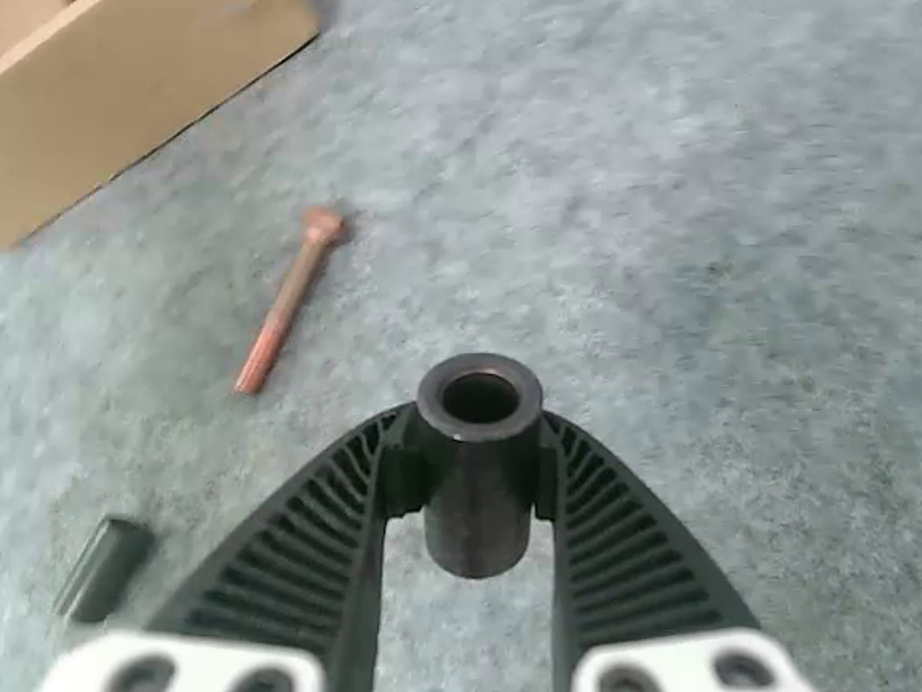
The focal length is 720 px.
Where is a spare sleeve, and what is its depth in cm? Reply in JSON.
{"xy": [104, 569], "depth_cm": 24.6}
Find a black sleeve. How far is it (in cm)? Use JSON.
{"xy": [476, 461], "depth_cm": 11.0}
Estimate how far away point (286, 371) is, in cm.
26.4
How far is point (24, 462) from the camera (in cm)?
28.6
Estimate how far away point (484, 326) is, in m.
0.25
